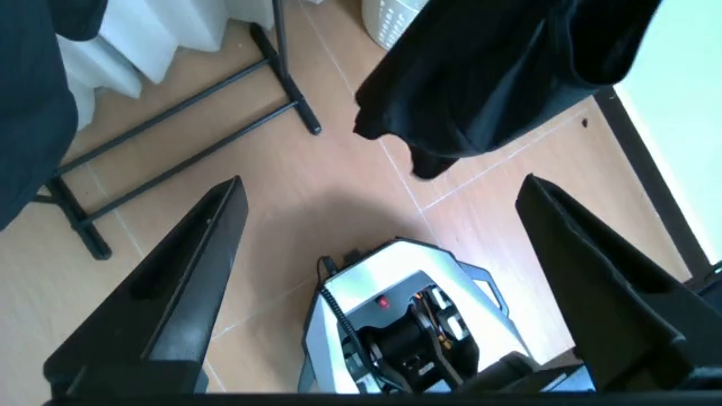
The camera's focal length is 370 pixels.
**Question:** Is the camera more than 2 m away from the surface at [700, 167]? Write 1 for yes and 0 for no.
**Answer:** 0

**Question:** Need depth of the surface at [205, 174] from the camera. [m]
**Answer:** approx. 1.170 m

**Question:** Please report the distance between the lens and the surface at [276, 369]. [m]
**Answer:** approx. 1.167 m

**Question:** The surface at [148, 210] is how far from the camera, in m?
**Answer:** approx. 1.137 m

